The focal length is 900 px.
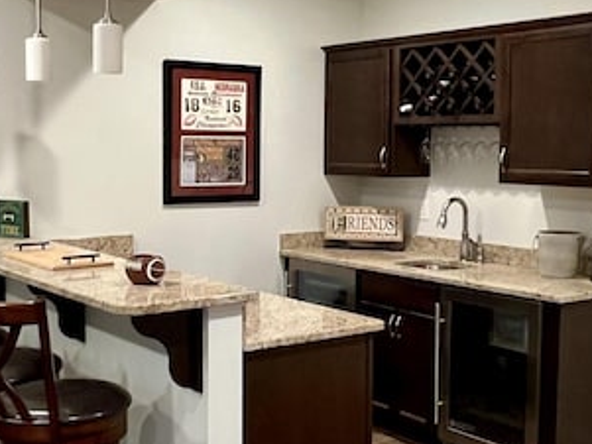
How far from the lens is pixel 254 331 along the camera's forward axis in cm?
295

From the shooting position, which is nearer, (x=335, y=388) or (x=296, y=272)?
(x=335, y=388)

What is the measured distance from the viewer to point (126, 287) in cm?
280

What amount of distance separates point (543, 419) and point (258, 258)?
1963 mm

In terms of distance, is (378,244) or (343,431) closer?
(343,431)

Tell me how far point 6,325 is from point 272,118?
2998mm

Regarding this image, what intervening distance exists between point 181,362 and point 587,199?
98.1 inches

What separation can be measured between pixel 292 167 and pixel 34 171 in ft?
5.29

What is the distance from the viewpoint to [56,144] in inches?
174

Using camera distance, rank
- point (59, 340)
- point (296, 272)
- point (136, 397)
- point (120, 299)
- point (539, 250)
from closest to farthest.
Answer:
point (120, 299)
point (136, 397)
point (59, 340)
point (539, 250)
point (296, 272)

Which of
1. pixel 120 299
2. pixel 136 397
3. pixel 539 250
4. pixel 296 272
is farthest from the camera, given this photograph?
pixel 296 272

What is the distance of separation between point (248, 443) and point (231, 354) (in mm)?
319

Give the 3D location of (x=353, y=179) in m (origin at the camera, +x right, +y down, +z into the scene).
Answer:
(0.36, -0.27, 5.69)

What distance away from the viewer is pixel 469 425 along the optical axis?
4.27m

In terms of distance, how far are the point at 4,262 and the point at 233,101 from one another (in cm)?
205

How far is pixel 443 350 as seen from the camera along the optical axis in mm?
4333

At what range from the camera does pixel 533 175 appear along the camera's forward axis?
4263mm

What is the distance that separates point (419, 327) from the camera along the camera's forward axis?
14.6ft

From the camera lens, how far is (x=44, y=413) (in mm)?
2610

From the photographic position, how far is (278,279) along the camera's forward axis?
534cm

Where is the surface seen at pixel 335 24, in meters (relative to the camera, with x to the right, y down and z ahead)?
(0.24, -1.21, 5.51)

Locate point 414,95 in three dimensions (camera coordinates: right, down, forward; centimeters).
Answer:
(65, -70, 497)
